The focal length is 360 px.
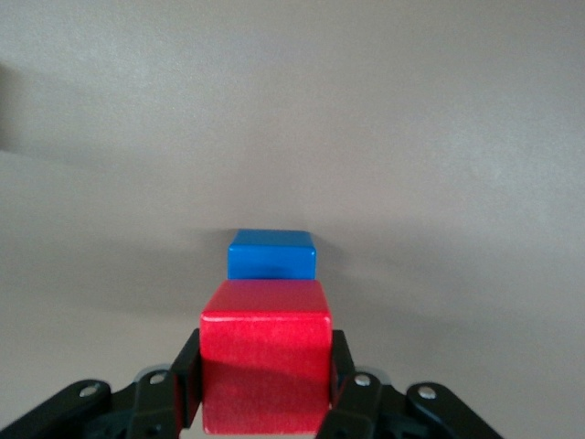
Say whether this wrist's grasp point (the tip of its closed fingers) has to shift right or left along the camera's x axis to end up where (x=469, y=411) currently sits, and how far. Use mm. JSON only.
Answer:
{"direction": "right", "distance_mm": 60}

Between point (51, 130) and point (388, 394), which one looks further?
point (51, 130)

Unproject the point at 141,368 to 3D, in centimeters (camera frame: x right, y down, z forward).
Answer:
(-11.3, 10.8, 25.9)

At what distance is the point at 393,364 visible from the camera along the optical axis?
267 millimetres

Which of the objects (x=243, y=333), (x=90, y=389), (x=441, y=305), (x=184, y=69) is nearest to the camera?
(x=90, y=389)

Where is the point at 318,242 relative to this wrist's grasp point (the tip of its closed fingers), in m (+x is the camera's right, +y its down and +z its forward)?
(0.027, -0.044, 0.084)

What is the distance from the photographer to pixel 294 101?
230 mm

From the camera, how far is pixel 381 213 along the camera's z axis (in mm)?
246

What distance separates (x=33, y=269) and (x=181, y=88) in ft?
0.53

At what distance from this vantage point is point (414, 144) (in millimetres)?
239

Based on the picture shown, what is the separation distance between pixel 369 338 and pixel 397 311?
0.095 feet

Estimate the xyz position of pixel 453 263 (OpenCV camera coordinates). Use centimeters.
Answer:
(11.5, 3.1, 25.5)

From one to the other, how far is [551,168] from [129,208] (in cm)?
29.4

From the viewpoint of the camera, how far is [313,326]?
0.13 meters

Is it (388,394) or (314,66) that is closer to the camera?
(388,394)

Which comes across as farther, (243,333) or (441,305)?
(441,305)

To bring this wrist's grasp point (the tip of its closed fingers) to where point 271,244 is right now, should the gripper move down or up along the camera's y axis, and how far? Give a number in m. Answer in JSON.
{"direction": "up", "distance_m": 0.046}

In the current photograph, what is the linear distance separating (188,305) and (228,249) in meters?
0.08

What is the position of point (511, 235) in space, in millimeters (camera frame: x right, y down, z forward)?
(156, 11, 253)

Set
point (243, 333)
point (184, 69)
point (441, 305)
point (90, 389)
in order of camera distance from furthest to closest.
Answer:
point (441, 305) → point (184, 69) → point (243, 333) → point (90, 389)

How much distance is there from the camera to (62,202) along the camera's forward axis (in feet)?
0.77

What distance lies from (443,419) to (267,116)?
0.19m

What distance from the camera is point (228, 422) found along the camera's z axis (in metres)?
0.13

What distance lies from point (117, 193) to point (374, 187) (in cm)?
17.3

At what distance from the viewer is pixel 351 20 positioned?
0.22m

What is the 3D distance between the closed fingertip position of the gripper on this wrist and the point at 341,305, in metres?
0.10

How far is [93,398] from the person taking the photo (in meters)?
0.10
